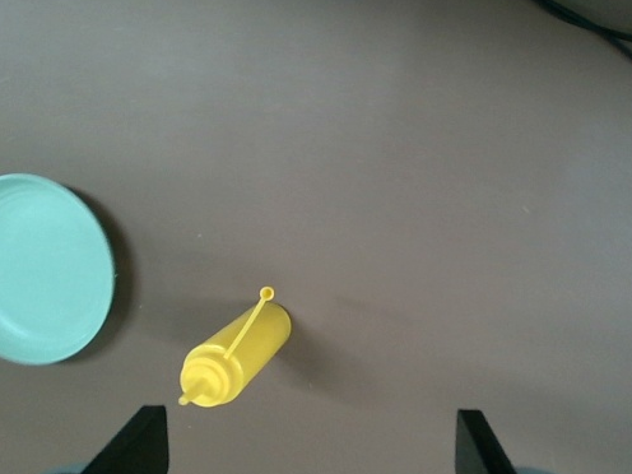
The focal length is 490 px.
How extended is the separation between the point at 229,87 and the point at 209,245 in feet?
0.516

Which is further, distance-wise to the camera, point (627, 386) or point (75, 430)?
point (75, 430)

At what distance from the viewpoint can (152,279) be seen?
0.526 m

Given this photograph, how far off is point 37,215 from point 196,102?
213 mm

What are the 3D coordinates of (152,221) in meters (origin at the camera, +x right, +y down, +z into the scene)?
(-0.168, -0.016, 0.518)

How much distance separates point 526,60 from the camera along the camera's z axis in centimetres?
42.5

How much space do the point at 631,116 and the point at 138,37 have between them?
1.540 ft

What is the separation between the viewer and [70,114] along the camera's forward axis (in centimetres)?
52.5

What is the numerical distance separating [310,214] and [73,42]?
0.984ft

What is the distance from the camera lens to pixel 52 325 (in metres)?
0.551

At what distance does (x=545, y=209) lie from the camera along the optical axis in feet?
1.428

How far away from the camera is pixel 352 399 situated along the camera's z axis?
1.619 ft

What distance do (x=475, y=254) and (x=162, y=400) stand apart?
36.3cm

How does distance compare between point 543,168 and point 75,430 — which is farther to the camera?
point 75,430

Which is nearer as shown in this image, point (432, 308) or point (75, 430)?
point (432, 308)

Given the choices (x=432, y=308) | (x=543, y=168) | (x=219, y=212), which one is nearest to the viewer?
(x=543, y=168)

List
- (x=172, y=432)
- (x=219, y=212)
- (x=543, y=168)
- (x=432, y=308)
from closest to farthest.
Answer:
(x=543, y=168) < (x=432, y=308) < (x=219, y=212) < (x=172, y=432)

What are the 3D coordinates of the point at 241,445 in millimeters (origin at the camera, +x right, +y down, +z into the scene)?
(-79, 221, 526)

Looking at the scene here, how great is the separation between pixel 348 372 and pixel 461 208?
197 mm

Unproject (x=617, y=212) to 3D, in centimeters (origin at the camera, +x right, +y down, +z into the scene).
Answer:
(27.0, -2.2, 42.2)

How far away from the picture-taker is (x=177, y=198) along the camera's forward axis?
510 mm

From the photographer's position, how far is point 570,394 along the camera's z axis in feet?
1.470

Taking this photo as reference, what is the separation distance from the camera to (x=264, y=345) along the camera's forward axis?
418 mm
